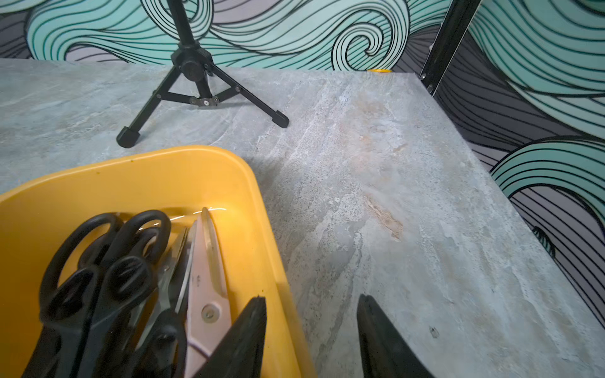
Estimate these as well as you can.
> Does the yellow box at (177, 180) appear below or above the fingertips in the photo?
Above
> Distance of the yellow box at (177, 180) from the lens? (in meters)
Approx. 0.165 meters
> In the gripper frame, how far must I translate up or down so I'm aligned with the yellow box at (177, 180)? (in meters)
Up 0.018 meters
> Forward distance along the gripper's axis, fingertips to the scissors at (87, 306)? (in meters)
Approx. 0.015 meters
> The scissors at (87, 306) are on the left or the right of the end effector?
Left
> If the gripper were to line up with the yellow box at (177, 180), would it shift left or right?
Left
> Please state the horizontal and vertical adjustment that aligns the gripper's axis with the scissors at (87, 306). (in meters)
Left 0.125 meters, then down 0.022 meters
